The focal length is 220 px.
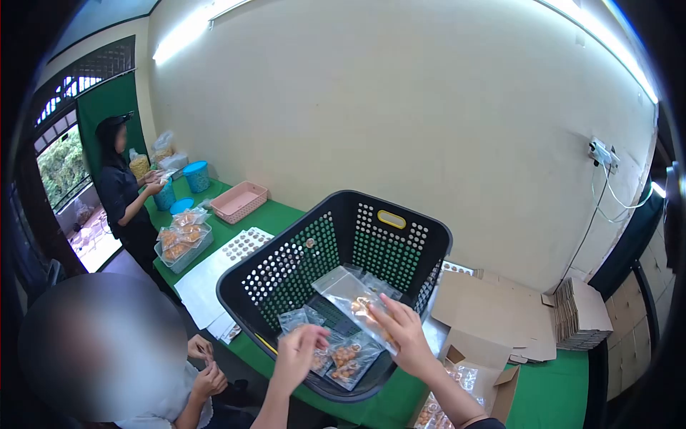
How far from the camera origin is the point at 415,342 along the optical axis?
0.278 m

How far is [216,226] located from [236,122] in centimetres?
92.5

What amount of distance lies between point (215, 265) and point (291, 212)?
54.5 cm

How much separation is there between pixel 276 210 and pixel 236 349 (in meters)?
0.848

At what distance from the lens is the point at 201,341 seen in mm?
421

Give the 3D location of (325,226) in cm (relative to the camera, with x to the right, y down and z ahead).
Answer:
(-7.4, 3.2, 77.7)

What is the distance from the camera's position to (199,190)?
1435mm

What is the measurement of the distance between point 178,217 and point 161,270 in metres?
0.312

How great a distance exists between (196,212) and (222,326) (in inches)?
26.12

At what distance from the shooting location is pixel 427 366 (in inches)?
10.28

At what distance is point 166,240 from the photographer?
0.850 m

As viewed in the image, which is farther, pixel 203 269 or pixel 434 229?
pixel 203 269

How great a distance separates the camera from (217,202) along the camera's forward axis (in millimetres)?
1205

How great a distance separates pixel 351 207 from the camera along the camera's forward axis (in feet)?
2.591

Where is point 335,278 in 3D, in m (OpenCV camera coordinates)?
(-0.020, 0.101, 0.358)

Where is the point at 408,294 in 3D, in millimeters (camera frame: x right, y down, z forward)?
(239, 296, 788)

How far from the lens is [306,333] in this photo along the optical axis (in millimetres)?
282

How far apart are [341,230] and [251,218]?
0.682m

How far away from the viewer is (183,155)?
1.648 metres
